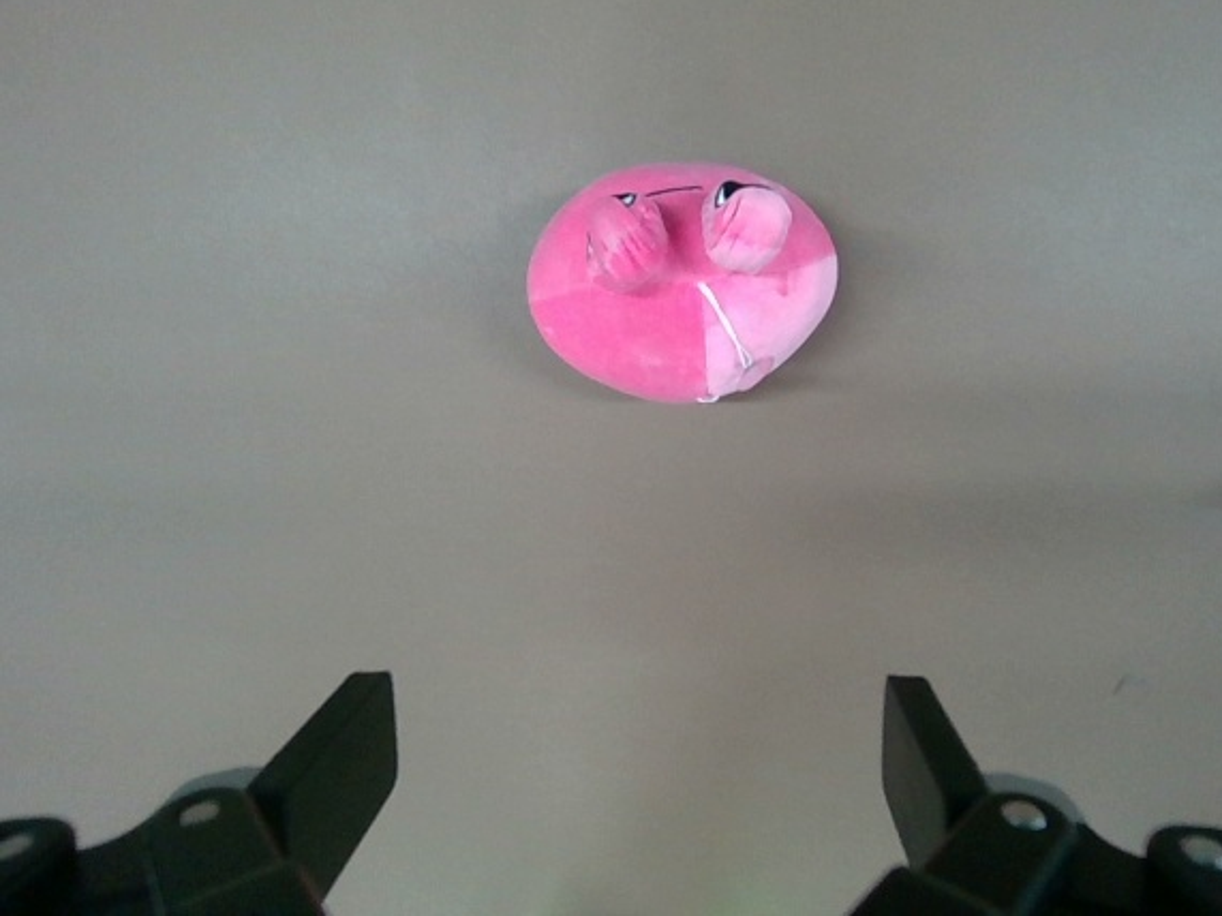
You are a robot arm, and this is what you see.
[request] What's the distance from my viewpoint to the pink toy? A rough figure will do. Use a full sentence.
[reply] The pink toy sits 449 millimeters from the camera.
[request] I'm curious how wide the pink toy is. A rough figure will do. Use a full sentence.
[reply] From the image, the width of the pink toy is estimated at 186 millimeters.
